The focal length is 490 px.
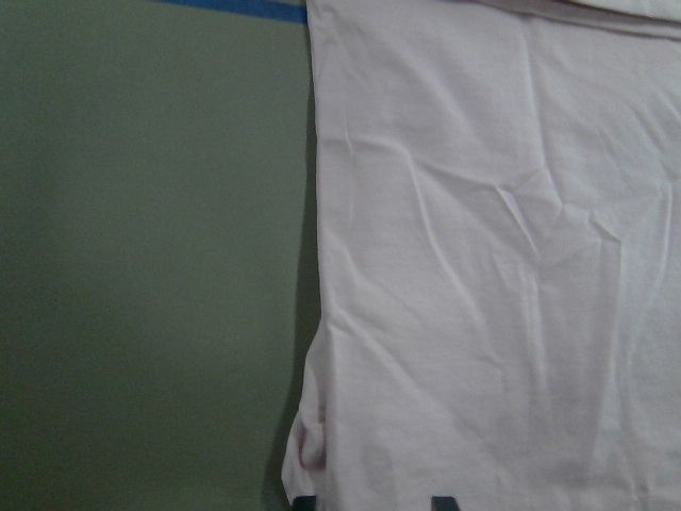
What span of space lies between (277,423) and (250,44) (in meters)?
0.16

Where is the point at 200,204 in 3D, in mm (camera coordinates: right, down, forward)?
(-57, -22, 202)

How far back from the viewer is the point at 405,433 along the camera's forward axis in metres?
0.19

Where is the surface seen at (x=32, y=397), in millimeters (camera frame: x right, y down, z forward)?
(-110, 49, 175)

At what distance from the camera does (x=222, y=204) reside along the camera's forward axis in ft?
0.67

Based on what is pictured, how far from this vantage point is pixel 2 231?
187 millimetres

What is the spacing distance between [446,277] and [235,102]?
11.8cm

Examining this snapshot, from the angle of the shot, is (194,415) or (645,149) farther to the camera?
(645,149)

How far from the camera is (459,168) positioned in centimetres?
22.2

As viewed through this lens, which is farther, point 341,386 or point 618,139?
point 618,139

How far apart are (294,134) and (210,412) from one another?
120 mm

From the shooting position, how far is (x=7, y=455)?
0.556 feet

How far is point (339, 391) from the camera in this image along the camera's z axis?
0.628 ft

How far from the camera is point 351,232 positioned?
207mm

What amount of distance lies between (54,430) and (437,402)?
0.14 metres

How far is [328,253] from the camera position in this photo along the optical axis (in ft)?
0.66

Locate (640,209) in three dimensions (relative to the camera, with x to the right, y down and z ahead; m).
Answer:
(0.142, -0.023, 0.235)

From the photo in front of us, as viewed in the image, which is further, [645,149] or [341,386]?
[645,149]

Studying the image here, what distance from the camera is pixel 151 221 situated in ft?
0.65

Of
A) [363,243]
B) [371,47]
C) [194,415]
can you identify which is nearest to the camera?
[194,415]

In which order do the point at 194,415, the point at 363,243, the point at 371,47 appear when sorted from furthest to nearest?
1. the point at 371,47
2. the point at 363,243
3. the point at 194,415

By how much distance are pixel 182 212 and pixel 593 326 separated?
0.18 meters

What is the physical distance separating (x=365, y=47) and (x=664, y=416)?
211mm
